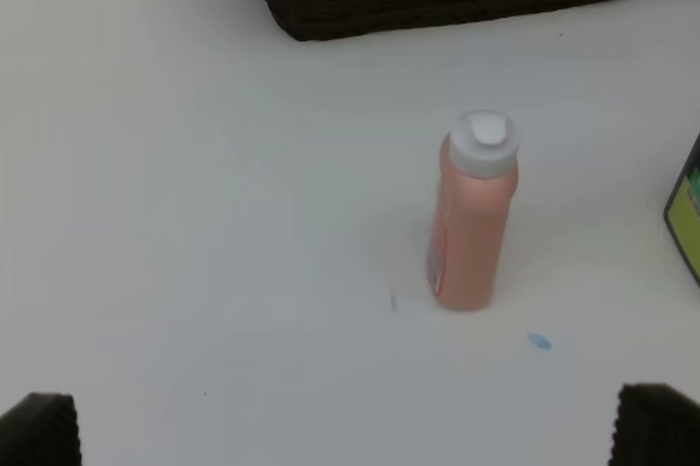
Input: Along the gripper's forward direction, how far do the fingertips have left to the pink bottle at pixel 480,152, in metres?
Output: About 0.220 m
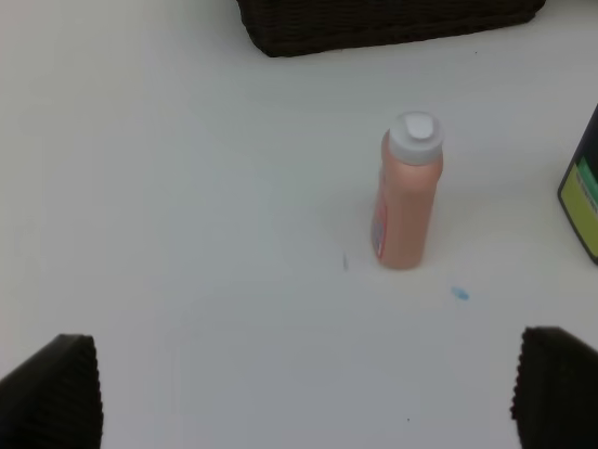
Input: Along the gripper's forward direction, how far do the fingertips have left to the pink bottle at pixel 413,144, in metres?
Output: About 0.220 m
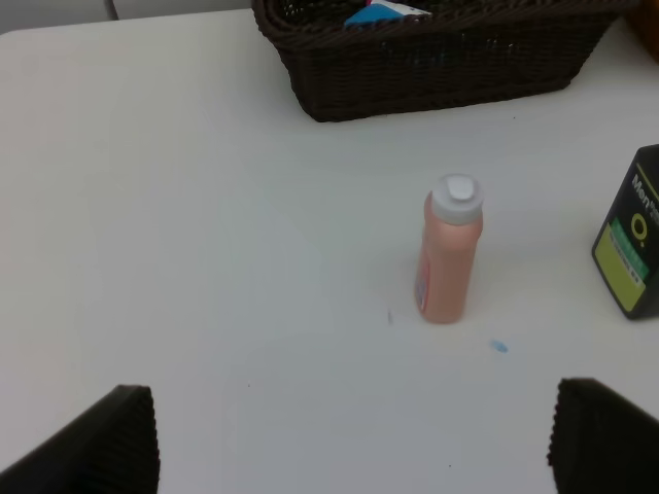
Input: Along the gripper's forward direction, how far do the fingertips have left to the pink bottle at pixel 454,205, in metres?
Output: About 0.222 m
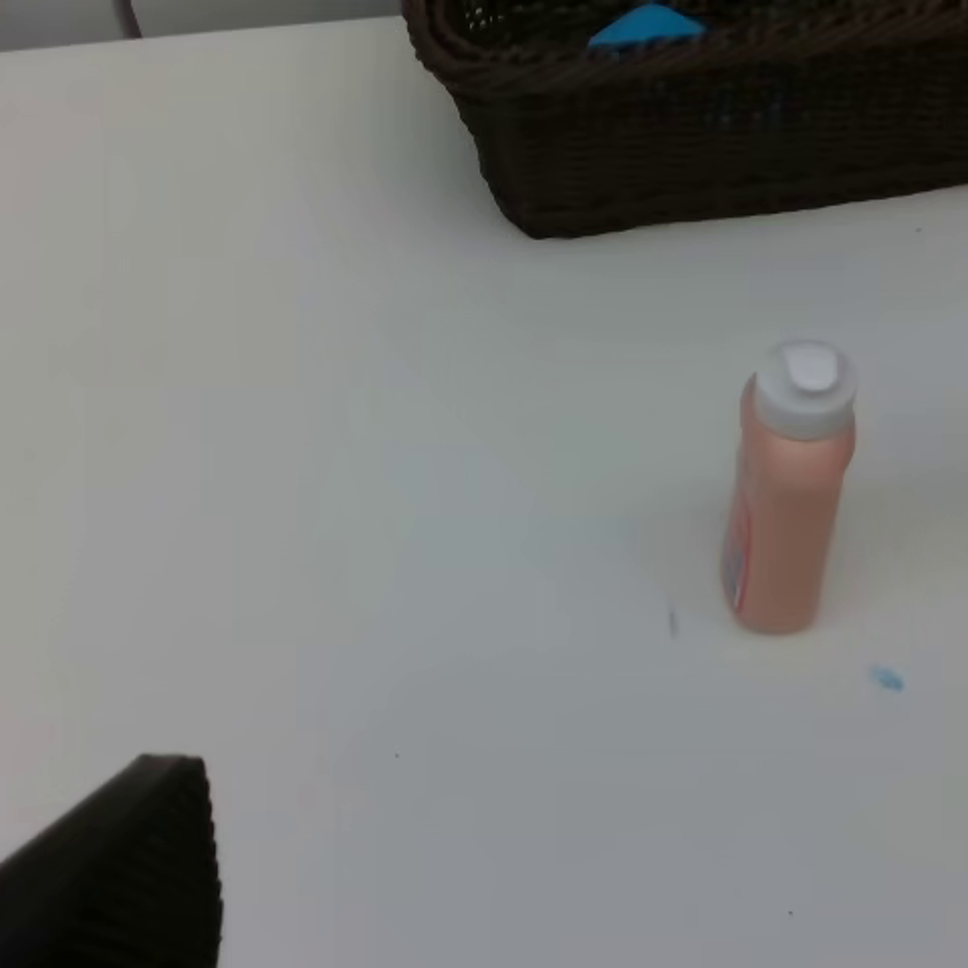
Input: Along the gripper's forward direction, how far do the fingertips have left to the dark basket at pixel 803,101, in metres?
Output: About 0.433 m
